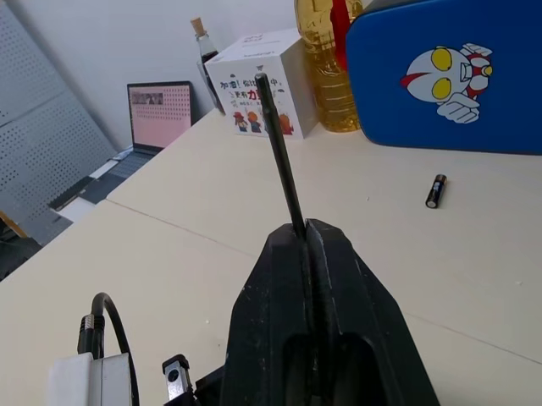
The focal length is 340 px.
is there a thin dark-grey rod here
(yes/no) yes
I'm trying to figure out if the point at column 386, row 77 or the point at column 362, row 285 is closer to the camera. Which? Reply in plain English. Looks like the point at column 362, row 285.
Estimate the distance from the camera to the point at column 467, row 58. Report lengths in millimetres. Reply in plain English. Approximately 341 mm.
